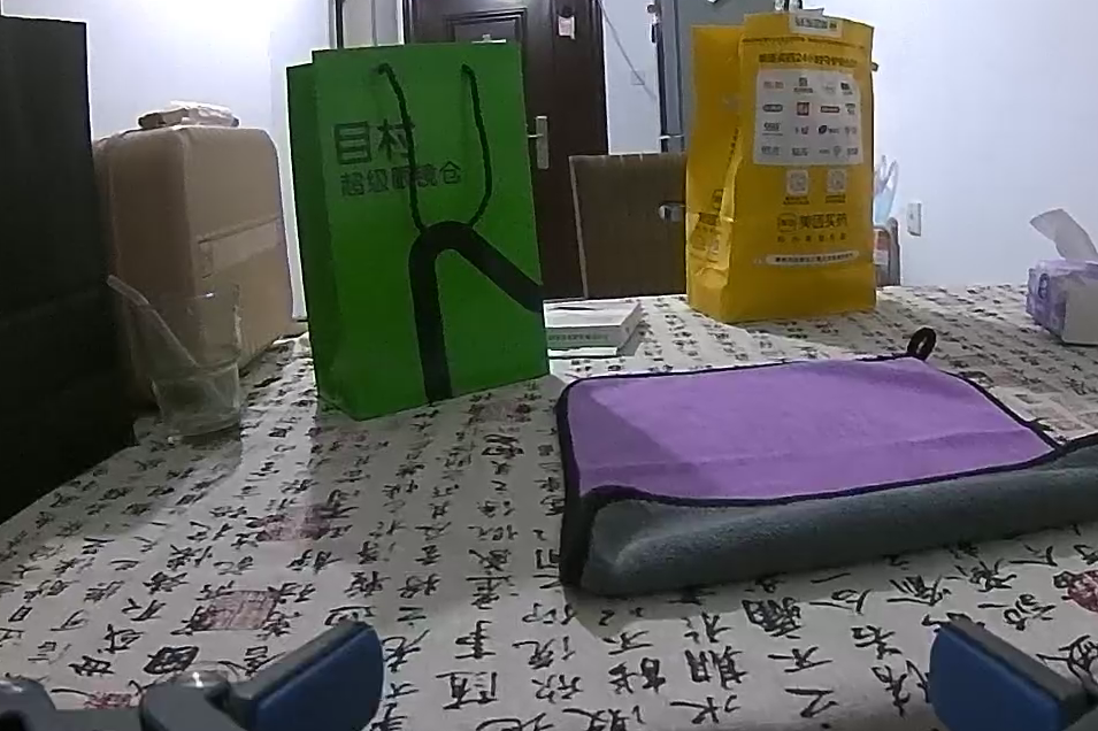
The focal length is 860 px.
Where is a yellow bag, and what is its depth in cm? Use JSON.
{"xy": [780, 170], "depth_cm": 80.6}
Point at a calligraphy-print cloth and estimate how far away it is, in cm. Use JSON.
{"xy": [435, 572], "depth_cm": 37.8}
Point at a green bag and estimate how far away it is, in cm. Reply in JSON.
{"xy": [423, 228], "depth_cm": 60.9}
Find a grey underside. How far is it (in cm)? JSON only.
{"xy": [855, 531], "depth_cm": 37.0}
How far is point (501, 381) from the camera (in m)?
0.67
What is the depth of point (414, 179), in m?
0.59
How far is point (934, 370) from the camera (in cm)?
63.6
